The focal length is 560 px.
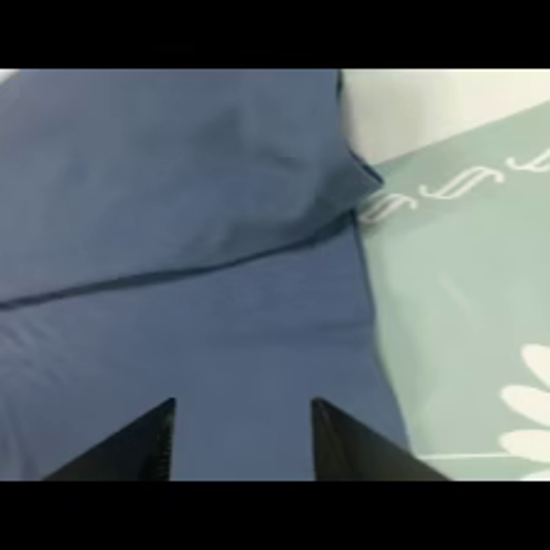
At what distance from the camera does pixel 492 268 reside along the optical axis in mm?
238

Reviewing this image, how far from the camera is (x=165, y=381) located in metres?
0.35

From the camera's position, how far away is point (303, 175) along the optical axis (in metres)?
0.27

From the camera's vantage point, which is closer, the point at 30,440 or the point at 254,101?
the point at 254,101

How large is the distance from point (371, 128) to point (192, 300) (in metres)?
0.14

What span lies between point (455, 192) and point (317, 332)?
3.75 inches

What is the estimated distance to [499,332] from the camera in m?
0.24

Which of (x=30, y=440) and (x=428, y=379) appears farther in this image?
(x=30, y=440)

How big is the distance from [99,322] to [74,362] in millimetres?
42

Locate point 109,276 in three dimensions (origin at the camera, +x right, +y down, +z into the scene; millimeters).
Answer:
(-82, -19, 356)

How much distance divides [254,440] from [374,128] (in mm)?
180

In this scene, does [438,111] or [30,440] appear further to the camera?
[30,440]

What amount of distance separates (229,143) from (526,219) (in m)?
0.14

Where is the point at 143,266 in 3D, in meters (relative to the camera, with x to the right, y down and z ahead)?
(-0.057, -0.024, 0.338)

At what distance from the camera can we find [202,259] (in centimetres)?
31.4

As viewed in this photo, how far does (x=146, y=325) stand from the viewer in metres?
0.35

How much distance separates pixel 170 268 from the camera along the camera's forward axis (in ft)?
1.08

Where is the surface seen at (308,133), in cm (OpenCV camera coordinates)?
(3.2, -8.0, 26.1)

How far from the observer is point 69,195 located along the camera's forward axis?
0.36m

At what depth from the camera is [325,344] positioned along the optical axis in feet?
0.95

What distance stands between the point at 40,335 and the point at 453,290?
0.950 feet
